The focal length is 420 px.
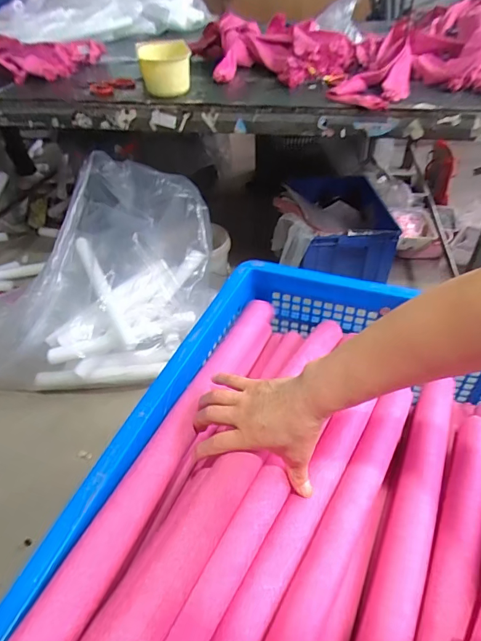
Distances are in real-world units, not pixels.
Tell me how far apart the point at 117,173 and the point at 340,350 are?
1.089 metres

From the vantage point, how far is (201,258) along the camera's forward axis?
1.199 meters

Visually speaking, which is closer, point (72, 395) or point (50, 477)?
point (50, 477)

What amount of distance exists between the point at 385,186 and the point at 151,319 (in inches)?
56.07

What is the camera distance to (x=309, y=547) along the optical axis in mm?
417

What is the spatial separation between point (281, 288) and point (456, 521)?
386 millimetres

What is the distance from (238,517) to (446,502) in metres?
0.228

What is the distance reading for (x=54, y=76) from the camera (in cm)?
122.1

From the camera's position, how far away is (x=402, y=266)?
5.399 feet

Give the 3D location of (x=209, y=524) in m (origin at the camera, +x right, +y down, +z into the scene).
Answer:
(-0.029, 0.188, 0.383)

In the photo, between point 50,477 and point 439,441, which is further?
point 50,477

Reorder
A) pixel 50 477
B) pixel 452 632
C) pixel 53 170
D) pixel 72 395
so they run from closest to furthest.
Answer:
pixel 452 632, pixel 50 477, pixel 72 395, pixel 53 170

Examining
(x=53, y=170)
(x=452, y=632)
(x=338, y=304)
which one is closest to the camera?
(x=452, y=632)

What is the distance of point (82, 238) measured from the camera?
128.0 cm

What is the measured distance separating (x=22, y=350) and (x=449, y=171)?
2.026 m

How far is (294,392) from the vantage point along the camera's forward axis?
1.381 feet

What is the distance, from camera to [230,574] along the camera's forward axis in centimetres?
37.9

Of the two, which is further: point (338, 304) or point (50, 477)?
point (50, 477)

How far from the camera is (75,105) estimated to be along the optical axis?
112.0 cm

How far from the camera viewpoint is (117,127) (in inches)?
43.33

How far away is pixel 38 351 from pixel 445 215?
1.767m

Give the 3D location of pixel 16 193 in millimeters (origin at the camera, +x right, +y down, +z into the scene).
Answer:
(-1152, -656, 2146)

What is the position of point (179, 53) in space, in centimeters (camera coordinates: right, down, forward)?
(-16.3, -71.6, 111.2)
